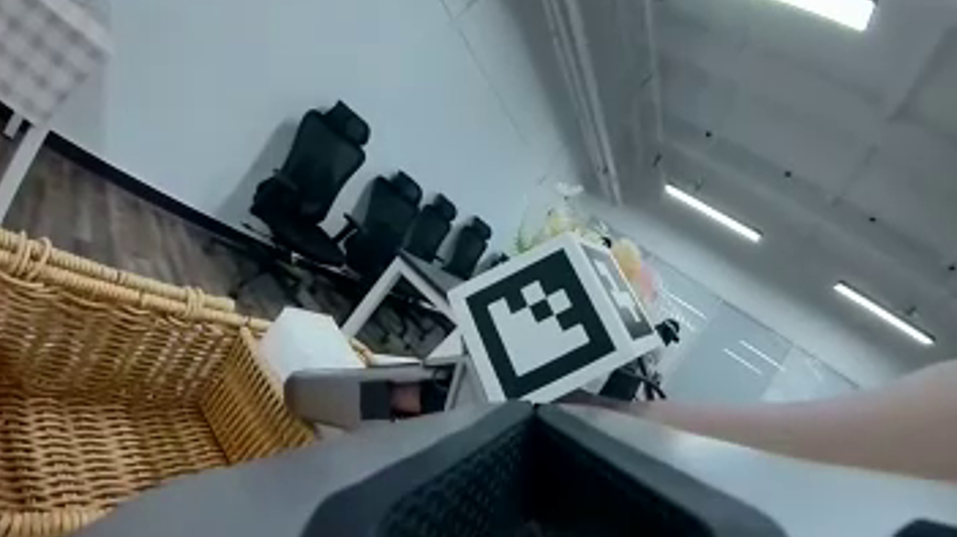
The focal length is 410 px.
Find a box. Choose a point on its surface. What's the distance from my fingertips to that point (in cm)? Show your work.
Where the fingertips would meet: at (559, 399), depth ≈ 11.0 cm
Box: at (546, 323), depth ≈ 16.4 cm
Forward = object depth - fingertip depth = 16.4 - 11.0 = 5.4 cm
Right of the fingertips ≈ -0.2 cm
Down from the fingertips ≈ -0.7 cm
Distance = √(forward² + right² + down²) = √(5.4² + (-0.2)² + (-0.7)²) = 5.4 cm
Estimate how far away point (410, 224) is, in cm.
310.1
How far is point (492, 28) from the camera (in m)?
3.056
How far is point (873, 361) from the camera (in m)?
3.986
